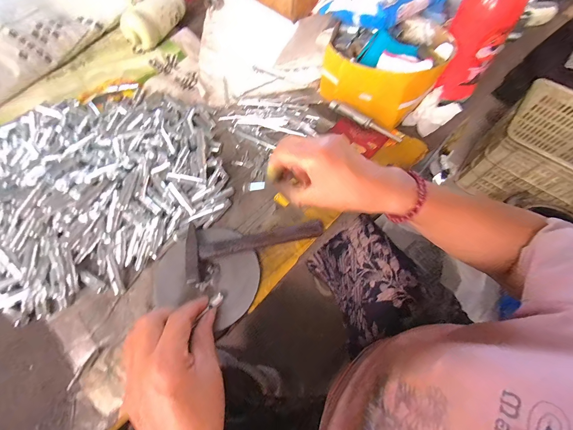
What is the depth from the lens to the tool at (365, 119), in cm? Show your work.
Opposite edges: (329, 102), (401, 141)
Physical size parallel to the image plane: about 13.6 cm
Size in pixels = sqrt((401 - 329)^2 + (141 - 102)^2) = 82 px
Focal length: about 260 px
Distance from the camera = focal length * physical size / size in pixels = 260 * 13.6 / 82 = 43.1 cm
